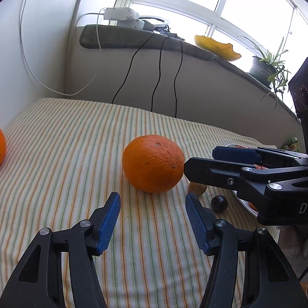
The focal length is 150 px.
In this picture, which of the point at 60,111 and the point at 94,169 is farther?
the point at 60,111

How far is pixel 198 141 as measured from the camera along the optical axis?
290mm

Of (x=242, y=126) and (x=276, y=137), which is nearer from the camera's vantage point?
(x=242, y=126)

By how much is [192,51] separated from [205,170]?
1.369 feet

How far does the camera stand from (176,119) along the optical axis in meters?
0.33

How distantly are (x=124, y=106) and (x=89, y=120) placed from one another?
0.301ft

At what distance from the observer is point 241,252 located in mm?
133

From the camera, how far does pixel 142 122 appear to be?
275 millimetres

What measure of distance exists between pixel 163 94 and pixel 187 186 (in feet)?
1.12

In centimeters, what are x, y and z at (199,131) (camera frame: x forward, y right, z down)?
(32.1, 10.5, -5.1)

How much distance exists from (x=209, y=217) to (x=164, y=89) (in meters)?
0.42

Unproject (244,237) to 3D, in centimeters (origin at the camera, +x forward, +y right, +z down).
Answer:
(6.1, 5.2, 4.7)

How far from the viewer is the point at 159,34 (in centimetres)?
31.4

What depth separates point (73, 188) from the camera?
146mm

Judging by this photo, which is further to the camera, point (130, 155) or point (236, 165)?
point (130, 155)

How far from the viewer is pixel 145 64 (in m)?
0.36

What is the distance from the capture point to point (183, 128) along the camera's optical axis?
12.14 inches
